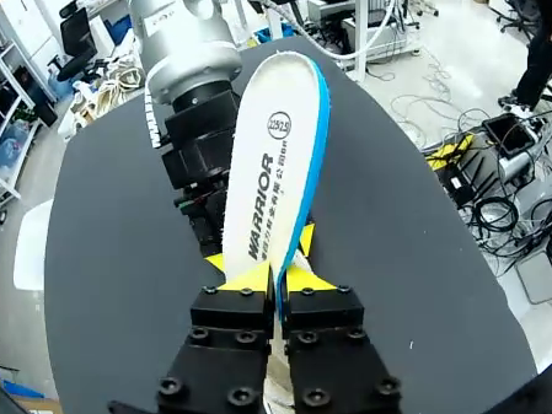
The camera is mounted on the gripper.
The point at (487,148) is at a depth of 75.9 centimeters.
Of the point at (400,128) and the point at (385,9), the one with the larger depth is the point at (385,9).
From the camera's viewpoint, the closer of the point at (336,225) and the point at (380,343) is the point at (380,343).
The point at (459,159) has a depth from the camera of 95.3 centimeters.
